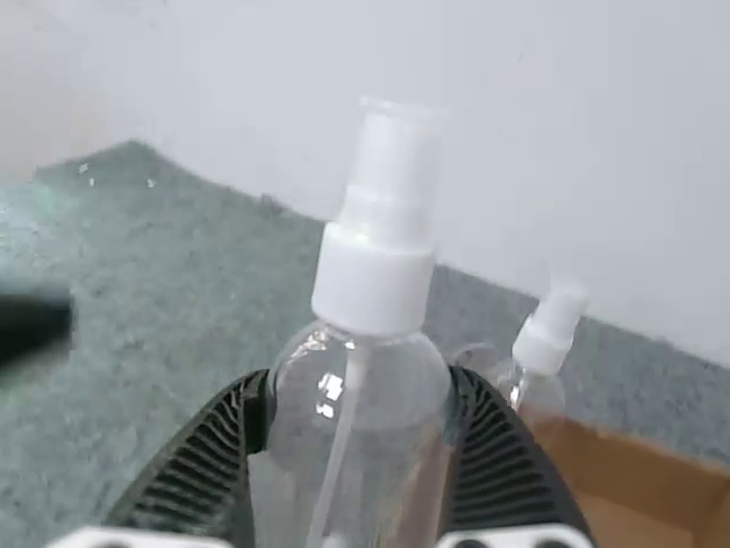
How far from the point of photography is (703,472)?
0.342 meters

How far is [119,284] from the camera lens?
0.506 meters

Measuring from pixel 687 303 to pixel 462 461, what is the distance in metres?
0.515

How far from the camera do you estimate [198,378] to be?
417 millimetres

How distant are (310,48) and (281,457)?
21.33 inches

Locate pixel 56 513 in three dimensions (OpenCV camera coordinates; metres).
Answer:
(-0.181, 0.141, 0.311)

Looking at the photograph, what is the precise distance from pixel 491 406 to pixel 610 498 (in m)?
0.325

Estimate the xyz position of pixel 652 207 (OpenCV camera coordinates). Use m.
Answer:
(0.269, -0.062, 0.486)

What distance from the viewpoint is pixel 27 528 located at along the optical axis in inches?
11.90

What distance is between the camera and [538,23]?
472 millimetres

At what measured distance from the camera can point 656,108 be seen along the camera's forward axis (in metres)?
0.455

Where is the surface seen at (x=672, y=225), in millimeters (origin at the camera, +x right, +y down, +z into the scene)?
(287, -46, 486)

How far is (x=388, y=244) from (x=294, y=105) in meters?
0.550

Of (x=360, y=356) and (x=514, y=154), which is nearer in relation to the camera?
(x=360, y=356)

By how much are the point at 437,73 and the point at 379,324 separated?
47.4 cm

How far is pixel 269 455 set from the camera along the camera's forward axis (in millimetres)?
117

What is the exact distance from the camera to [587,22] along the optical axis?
17.99 inches

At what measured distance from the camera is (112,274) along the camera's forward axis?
517mm

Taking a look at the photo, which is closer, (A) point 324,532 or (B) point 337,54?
(A) point 324,532

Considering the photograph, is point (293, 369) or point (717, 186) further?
point (717, 186)

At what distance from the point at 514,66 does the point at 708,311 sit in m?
0.304
